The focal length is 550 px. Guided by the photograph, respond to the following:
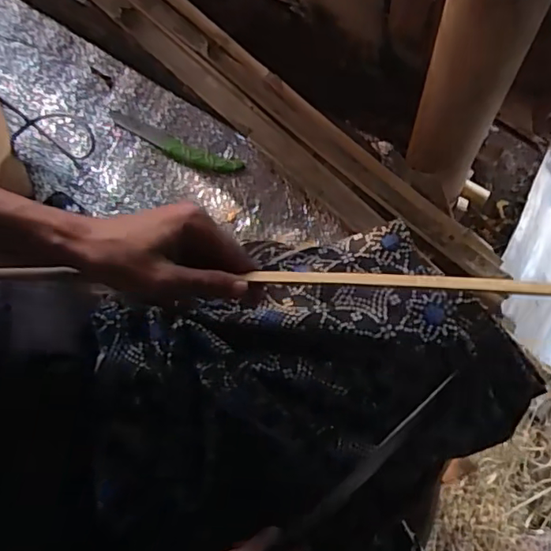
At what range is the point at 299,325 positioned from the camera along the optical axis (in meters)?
0.455

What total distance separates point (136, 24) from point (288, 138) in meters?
0.248

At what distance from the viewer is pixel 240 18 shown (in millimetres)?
827

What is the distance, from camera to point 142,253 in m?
0.378

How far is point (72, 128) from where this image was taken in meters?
0.736

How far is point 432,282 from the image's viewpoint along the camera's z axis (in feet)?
1.222

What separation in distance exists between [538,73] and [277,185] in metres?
0.321

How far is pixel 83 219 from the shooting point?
389mm

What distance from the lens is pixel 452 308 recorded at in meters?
0.448

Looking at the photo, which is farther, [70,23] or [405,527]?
[70,23]

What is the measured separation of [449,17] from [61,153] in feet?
1.574

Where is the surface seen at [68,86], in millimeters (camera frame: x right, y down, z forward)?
(-252, -232, 758)

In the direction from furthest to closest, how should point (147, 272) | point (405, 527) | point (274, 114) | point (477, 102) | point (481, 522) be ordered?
point (481, 522)
point (274, 114)
point (405, 527)
point (477, 102)
point (147, 272)

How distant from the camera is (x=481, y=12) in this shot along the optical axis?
0.424 meters

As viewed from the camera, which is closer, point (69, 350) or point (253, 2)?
point (69, 350)

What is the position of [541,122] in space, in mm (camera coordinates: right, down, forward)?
(306, -175, 620)

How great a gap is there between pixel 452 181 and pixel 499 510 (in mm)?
702

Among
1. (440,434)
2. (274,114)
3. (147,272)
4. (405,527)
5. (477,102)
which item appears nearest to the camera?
(147,272)

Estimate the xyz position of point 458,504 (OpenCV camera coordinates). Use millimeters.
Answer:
(341, 428, 967)

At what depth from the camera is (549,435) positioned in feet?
3.552

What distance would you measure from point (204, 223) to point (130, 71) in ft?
1.465

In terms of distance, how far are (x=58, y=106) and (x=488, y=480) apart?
95.0cm
